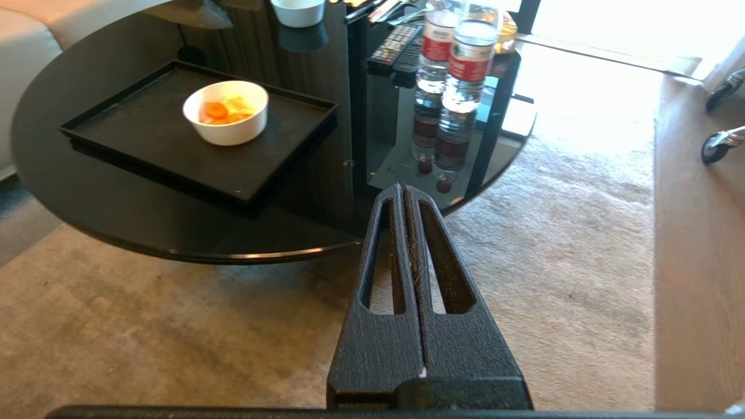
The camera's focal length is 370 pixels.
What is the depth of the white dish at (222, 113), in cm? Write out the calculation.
Actual size ~ 12.0 cm
Opposite edges: (183, 113), (267, 113)
Size in the image = 267 - 183 = 84 px
Distance from the camera = focal length * actual size / size in the image = 370 * 12.0 / 84 = 52.9 cm
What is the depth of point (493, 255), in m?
0.94
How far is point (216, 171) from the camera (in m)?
0.52
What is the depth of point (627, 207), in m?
1.06
